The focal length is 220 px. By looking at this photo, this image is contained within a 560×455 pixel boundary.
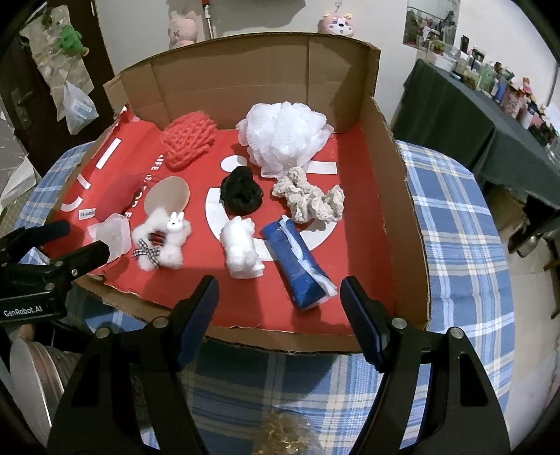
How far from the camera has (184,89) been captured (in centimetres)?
23.8

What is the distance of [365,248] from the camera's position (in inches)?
6.74

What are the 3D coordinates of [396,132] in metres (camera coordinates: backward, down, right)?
(-1.032, -0.525, 0.680)

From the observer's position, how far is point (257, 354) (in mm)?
138

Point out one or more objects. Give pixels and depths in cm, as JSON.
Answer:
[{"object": "blue roll", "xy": [301, 264], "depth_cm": 15.7}]

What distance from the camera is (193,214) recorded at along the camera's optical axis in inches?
8.15

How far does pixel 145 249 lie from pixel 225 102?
0.700ft

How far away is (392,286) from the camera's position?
0.130 metres

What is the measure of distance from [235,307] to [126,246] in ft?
0.439

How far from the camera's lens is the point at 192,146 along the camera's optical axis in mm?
234

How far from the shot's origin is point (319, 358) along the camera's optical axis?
0.135 meters

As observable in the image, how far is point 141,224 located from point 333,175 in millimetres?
206

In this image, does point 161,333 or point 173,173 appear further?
point 173,173

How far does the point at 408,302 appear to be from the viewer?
0.102 meters

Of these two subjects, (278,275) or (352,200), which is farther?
(352,200)

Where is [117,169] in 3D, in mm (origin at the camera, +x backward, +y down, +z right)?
(-231, -74, -223)

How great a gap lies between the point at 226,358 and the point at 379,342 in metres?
0.120

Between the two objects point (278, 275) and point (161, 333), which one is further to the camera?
point (278, 275)
